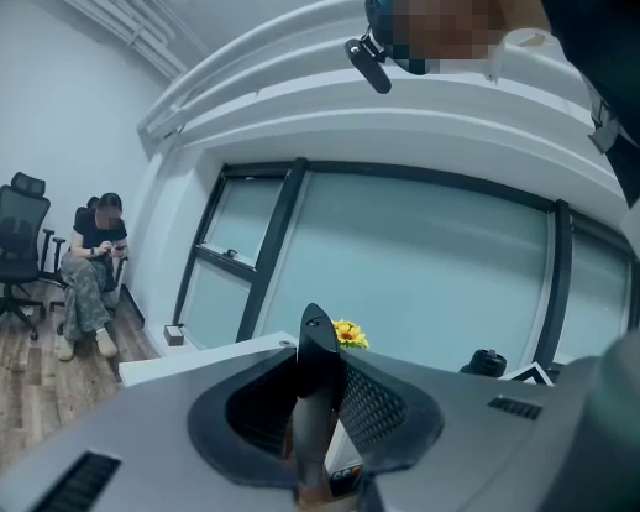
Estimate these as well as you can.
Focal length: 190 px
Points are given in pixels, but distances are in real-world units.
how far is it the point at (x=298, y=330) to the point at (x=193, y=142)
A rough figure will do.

roughly 212 cm

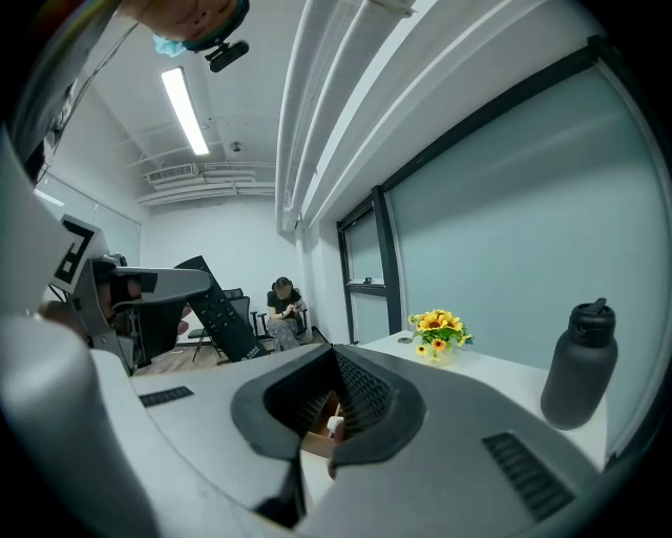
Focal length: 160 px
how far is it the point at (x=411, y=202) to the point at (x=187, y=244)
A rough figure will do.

roughly 351 cm

